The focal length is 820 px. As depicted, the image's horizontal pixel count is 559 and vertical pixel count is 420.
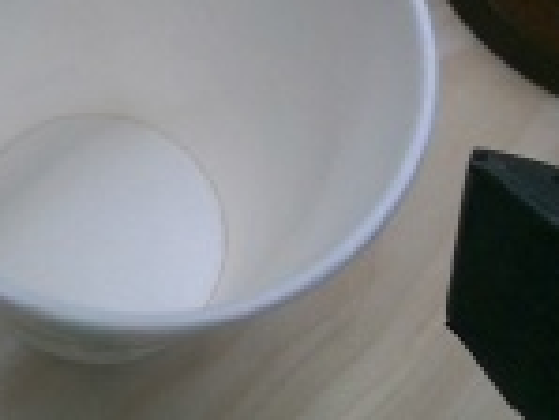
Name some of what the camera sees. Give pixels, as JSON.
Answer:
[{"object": "paper cup", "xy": [136, 76]}]

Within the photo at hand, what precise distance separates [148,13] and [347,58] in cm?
4.1

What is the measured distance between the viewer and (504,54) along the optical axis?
21.1 centimetres

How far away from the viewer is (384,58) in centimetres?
9.9

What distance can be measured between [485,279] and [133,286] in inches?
2.94

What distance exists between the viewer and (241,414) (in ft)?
0.54

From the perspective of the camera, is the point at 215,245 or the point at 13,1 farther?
the point at 215,245

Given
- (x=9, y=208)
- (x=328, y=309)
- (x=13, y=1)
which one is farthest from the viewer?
(x=328, y=309)

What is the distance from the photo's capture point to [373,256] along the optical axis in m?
0.18

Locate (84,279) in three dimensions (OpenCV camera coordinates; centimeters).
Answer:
(-3.8, 1.4, 15.4)

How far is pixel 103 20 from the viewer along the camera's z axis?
13.1 centimetres

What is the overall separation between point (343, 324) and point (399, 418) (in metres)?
0.02

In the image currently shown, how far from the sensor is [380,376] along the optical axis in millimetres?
176

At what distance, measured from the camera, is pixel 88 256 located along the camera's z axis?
0.15 meters

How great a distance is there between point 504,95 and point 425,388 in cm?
7.4

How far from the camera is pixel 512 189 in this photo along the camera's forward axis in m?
0.10

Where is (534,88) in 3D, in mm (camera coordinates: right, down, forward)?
(59, -30, 212)
